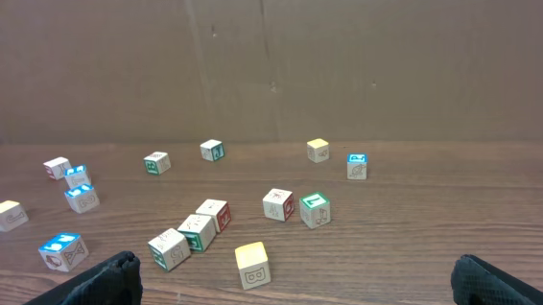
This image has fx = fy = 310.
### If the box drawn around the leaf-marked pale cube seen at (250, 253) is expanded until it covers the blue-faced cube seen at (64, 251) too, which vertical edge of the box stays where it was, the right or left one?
right

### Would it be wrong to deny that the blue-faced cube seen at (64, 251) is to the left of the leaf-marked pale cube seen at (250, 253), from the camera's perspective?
yes

